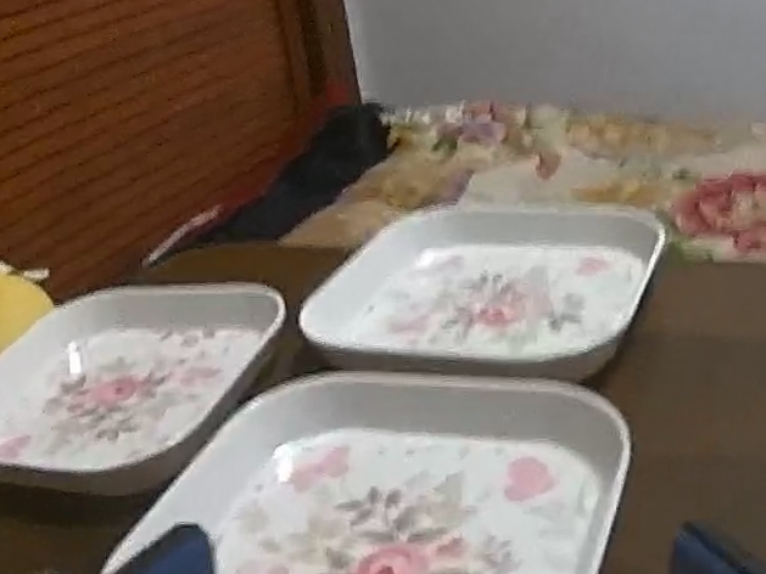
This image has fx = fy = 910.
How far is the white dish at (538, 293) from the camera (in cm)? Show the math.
Physical size ≈ 14.5 cm
Opposite edges: (316, 293), (644, 293)
Apparent size = 644 − 316 = 328 px
Depth = focal length × physical size ÷ apparent size = 910 × 14.5 ÷ 328 = 40.2 cm
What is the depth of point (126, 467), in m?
0.30
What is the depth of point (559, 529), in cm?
26.3
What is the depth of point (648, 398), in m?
0.33
